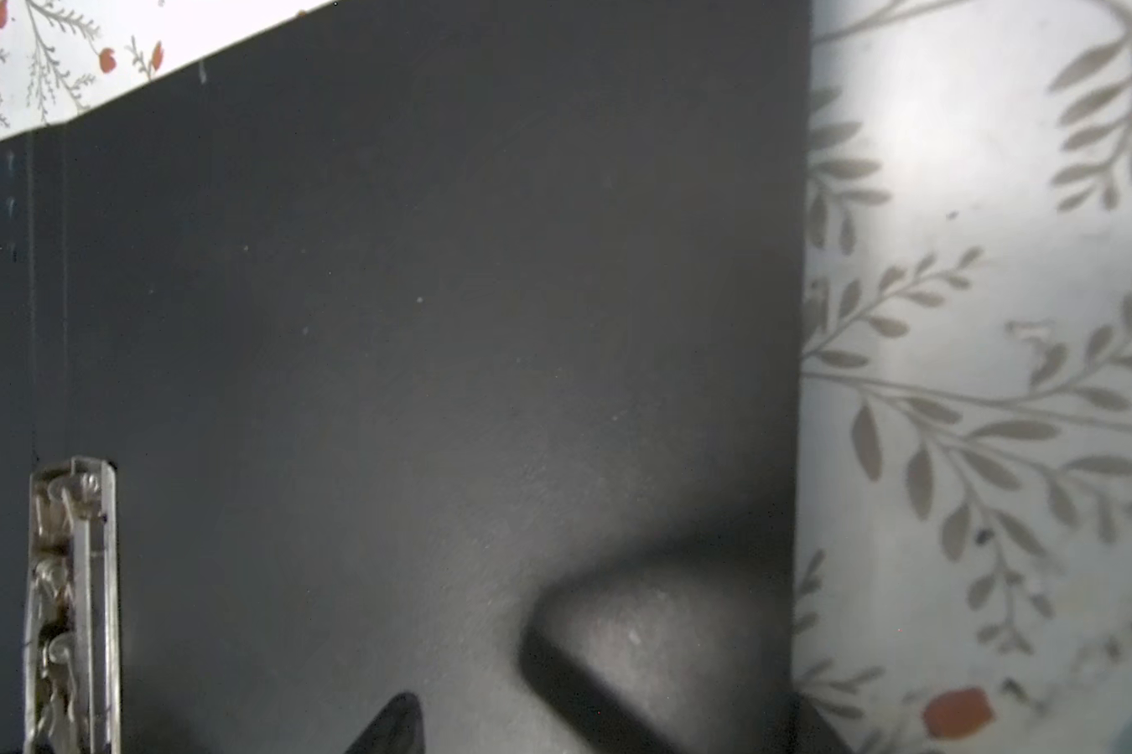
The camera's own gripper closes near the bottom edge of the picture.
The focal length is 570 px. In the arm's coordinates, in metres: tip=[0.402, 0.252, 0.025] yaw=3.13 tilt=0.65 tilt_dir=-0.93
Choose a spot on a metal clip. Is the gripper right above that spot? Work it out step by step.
Metal clip: at (70, 607)
Going straight down, the gripper lands at: (618, 697)
Error right in the image ≈ -0.183 m
Error up in the image ≈ -0.005 m, after correcting for the viewing angle (in raw pixels, the point is above the landing spot)
Image right, in the arm's axes = (cos(yaw), sin(yaw)) = (cos(3.13), sin(3.13)) = (-1.000, 0.012)
Image up, in the arm's axes = (-sin(yaw), cos(yaw)) = (-0.012, -1.000)
Move = error right × image right + error up × image up = -0.183 × (-1.000, 0.012) + (-0.005) × (-0.012, -1.000) = (0.183, 0.003) m
Goal = tip + move = (0.402, 0.252) + (0.183, 0.003) = (0.585, 0.255) m
Length of the move = √(0.183² + 0.003²) = 0.183 m
Lined up (within 0.02 m)? 0.183 ≥ 0.02, so no
